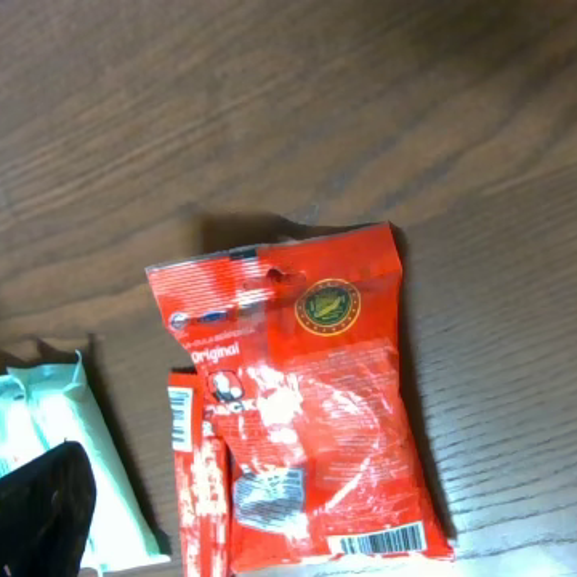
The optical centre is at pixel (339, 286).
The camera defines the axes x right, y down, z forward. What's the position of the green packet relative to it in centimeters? (-16.3, 6.4, 27.4)
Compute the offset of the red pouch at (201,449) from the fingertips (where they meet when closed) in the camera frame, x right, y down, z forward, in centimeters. (-7.2, 5.0, 17.5)
